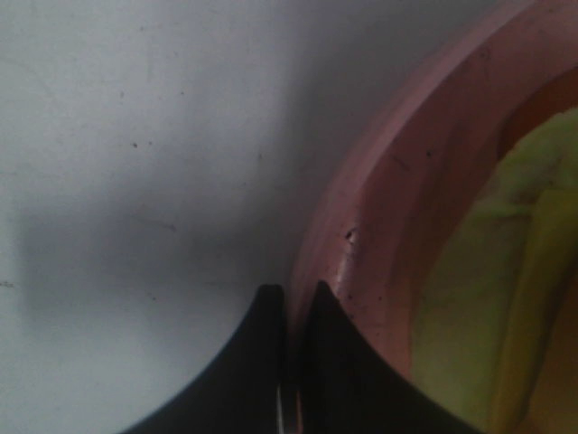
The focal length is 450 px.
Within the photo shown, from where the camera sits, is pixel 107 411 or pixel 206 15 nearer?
pixel 206 15

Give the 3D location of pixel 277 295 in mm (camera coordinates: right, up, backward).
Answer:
(-3, -23, -107)

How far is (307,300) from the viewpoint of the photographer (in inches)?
4.20

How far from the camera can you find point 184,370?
13.6 cm

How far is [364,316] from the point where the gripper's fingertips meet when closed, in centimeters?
2.2

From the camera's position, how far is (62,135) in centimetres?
10.9

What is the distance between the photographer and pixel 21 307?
120 millimetres

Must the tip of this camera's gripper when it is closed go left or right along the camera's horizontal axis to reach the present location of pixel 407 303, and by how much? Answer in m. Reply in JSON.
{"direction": "right", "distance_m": 0.032}

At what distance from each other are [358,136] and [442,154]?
2.2 cm

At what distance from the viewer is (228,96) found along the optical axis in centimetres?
11.4

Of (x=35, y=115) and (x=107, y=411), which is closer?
(x=35, y=115)

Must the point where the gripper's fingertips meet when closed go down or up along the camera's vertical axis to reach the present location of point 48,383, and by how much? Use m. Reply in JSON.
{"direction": "down", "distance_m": 0.021}

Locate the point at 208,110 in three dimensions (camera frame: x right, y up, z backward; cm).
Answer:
(-2.1, 2.2, -11.4)

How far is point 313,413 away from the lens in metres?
0.088

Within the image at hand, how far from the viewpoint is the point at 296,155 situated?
0.401 feet

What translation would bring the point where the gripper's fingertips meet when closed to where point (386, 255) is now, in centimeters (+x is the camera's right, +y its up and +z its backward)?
(2.6, 1.6, -0.1)

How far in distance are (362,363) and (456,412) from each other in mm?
61

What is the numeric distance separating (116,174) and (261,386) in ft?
0.224

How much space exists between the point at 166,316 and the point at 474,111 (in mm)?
99

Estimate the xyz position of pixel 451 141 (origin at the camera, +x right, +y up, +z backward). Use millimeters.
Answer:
(41, 15, -114)

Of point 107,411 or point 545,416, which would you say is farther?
point 107,411

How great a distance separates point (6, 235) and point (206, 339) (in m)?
0.060

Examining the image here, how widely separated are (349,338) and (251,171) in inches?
2.09

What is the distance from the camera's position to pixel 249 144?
11.9 cm

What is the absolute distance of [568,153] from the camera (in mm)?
107
